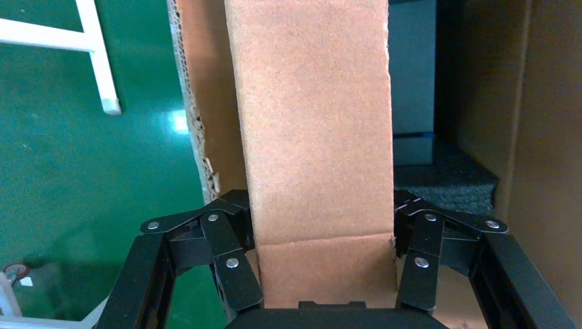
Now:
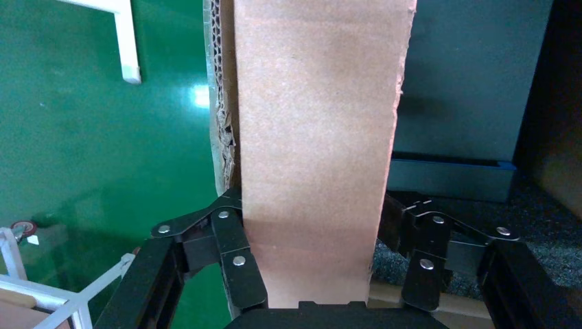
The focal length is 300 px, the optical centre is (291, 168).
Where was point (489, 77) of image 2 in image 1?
[402, 69]
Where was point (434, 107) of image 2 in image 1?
hidden
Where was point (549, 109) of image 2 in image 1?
[455, 88]
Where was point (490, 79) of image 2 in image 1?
[404, 70]
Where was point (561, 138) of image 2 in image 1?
[465, 109]
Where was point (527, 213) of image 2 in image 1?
[446, 169]
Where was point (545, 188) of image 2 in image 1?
[463, 150]
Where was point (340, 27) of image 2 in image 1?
moved
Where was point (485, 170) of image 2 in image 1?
[412, 141]
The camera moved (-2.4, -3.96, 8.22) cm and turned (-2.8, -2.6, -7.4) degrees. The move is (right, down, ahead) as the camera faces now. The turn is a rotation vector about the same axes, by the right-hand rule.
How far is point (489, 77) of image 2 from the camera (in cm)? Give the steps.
Same point in image 1: (402, 69)
Lens distortion: small
Corrected for the turn = (402, 69) rotated by (2.8, 2.6, 7.4) degrees = (433, 67)
Parallax in x = 433 - 489 = -56 px
Pixels from centre = 433 - 291 = 142 px
Depth = (focal length * move right - pixels from centre * move ahead) / parallax = (300 * (-2.4) - 142 * 8.22) / (-56) = (-720 - 1167.24) / (-56) = -1887.24 / (-56) = 33.7 cm
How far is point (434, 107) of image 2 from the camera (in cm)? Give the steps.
Same point in image 1: hidden, so can't triangulate
Depth ≈ 36.1 cm
